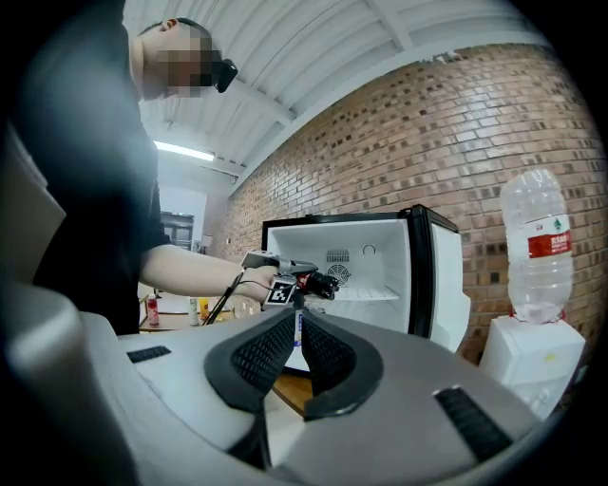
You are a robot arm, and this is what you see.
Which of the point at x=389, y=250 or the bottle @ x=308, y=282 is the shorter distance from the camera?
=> The bottle @ x=308, y=282
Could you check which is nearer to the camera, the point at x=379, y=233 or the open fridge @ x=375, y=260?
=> The point at x=379, y=233
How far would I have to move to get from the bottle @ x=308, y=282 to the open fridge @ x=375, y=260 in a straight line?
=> 12.0 inches
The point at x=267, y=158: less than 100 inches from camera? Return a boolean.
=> True
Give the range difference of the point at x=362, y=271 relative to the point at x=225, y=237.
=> -90.6 inches
